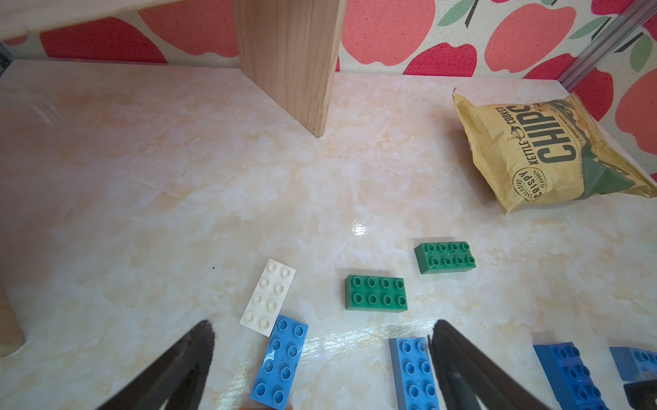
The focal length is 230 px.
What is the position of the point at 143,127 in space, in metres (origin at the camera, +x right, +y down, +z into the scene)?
(-0.263, -0.100, 0.335)

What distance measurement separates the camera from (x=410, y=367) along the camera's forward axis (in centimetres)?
21.9

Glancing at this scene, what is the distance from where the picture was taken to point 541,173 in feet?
1.024

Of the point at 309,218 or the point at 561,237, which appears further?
the point at 561,237

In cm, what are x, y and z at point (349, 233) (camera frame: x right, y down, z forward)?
(3.3, 4.0, 29.9)

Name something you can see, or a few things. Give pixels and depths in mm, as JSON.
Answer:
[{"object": "white brick", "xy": [268, 297], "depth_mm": 230}]

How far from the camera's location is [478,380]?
6.9cm

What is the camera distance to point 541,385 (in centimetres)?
24.4

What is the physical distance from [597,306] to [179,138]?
0.605 m

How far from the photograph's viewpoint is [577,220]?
36.4cm

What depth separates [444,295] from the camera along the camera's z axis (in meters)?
0.276

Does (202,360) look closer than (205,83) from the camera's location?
Yes

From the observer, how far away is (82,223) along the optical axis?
0.259 meters

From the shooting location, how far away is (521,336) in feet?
0.872

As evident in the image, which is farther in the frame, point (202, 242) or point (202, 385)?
point (202, 242)

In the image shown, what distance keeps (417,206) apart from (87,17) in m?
0.347

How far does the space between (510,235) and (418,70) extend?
39.2cm

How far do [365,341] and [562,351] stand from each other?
0.211 meters
